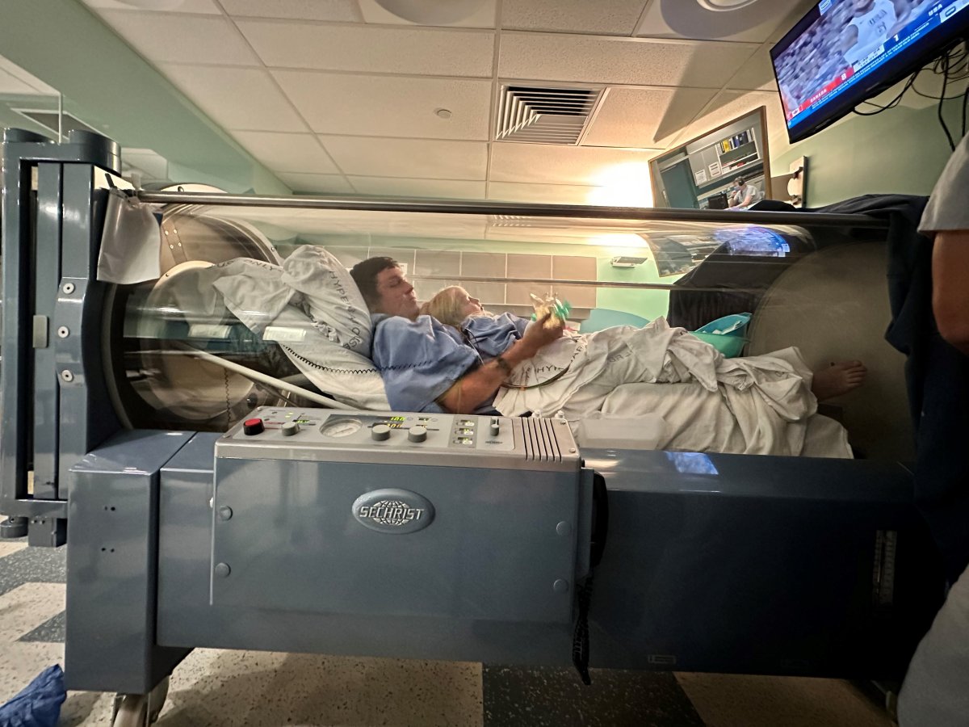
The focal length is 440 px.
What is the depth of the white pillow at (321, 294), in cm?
105.7
